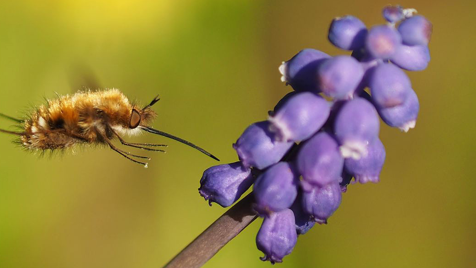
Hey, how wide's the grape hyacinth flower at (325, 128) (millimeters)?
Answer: 11 millimeters.
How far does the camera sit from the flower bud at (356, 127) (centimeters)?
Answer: 5.9 centimeters.
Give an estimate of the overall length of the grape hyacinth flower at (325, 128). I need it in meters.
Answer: 0.022 meters.
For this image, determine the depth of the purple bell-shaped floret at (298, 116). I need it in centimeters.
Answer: 5.9 centimeters.
